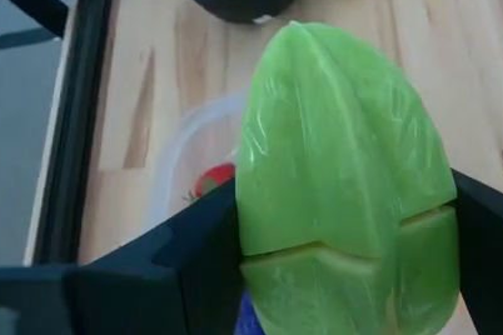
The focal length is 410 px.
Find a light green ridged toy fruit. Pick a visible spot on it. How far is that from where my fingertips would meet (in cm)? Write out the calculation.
Where the fingertips would meet: at (343, 187), depth: about 11.0 cm
Light green ridged toy fruit: at (347, 191), depth: about 8.1 cm
Forward = object depth - fingertip depth = 8.1 - 11.0 = -2.9 cm
Right of the fingertips: about -0.2 cm
Down from the fingertips: about -0.4 cm
Total distance = sqrt(forward^2 + right^2 + down^2) = sqrt((-2.9)^2 + (-0.2)^2 + (-0.4)^2) = 2.9 cm
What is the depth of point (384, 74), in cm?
9.0
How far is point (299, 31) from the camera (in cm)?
8.7
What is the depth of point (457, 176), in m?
0.099
